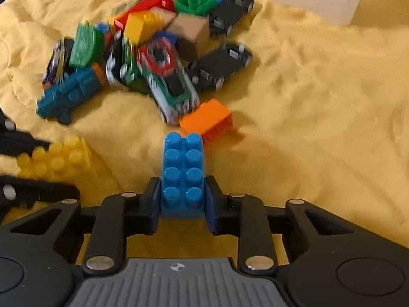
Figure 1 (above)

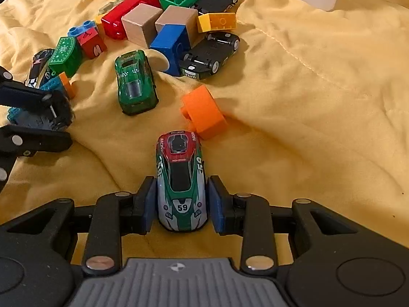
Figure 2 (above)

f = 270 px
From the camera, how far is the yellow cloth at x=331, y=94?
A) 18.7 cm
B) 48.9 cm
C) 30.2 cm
A) 18.7 cm

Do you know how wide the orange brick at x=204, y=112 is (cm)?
2.2 cm.

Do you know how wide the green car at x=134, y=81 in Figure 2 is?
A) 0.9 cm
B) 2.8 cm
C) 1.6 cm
B) 2.8 cm

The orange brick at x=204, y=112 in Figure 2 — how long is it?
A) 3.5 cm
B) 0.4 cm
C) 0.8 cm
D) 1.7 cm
A) 3.5 cm

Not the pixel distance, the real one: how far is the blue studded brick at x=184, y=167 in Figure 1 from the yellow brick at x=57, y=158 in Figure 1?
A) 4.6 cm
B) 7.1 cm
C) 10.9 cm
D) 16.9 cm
B) 7.1 cm

